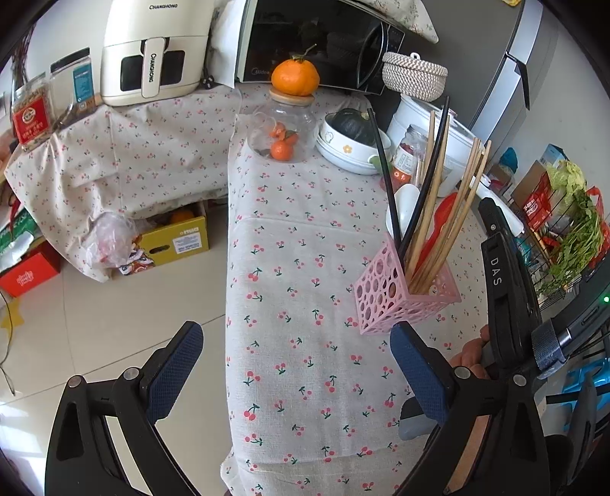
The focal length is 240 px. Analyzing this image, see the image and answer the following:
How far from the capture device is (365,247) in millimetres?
335

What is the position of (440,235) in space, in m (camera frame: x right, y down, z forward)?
(0.147, -0.023, 0.209)

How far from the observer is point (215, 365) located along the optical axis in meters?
0.47

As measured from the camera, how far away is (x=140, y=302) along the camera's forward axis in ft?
1.62

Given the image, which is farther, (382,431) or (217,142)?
(217,142)

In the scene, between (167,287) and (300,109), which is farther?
(167,287)

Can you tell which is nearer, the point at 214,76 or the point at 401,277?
the point at 401,277

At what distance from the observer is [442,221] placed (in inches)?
8.45

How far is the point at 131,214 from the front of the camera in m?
0.40

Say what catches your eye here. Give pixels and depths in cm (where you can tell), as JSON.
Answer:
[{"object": "air fryer", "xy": [152, 53]}, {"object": "pink perforated holder", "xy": [397, 296], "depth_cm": 19.0}, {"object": "microwave", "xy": [316, 42]}, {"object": "squash", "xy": [351, 126], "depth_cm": 38.9}, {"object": "white spoon", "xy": [403, 202], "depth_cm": 19.7}, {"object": "cherry-print tablecloth", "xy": [305, 366], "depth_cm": 22.0}]

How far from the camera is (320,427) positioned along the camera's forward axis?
0.604ft

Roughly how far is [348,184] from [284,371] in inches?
13.48

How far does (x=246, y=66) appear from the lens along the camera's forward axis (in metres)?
0.33

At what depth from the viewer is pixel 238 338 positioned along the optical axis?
22.6 centimetres

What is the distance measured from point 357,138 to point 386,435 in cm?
47.1

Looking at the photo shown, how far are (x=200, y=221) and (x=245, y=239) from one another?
11.60 inches

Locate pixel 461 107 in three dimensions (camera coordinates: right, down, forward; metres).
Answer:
(0.522, -0.479, 0.492)

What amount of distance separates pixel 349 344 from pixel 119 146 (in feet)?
1.70
